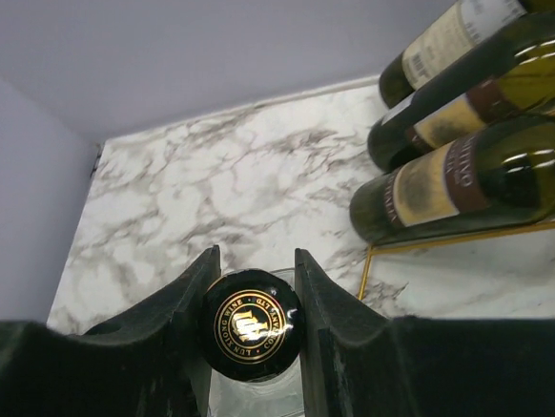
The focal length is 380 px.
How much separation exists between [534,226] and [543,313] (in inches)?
5.55

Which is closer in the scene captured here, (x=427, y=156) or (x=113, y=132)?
(x=427, y=156)

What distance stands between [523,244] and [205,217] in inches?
14.98

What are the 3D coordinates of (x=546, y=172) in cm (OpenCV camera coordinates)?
(16.0, -2.2, 22.1)

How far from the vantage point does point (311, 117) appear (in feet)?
1.761

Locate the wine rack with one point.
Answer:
(471, 237)

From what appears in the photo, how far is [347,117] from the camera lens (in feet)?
1.683

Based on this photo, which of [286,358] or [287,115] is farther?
[287,115]

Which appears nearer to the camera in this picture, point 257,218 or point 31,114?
point 257,218

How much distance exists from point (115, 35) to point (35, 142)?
251mm

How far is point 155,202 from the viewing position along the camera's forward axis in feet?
1.888

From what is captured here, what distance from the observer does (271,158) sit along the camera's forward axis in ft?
1.740

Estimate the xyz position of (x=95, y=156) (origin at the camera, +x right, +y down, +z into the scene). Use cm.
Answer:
(-35.6, -10.3, 72.6)

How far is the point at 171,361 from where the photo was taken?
7.7cm

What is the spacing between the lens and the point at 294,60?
0.520 metres

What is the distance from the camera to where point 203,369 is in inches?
4.26

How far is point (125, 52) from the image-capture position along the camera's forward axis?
1.726 feet
